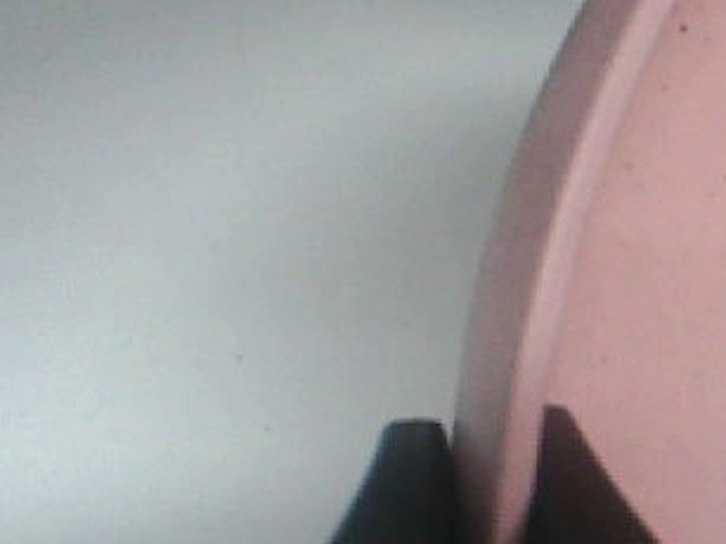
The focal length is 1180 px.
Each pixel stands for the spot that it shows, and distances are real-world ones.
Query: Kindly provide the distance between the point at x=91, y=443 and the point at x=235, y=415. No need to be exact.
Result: 0.03 metres
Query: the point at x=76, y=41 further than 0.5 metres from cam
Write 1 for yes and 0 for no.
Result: 0
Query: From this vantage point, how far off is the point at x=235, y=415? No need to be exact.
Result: 0.26 metres
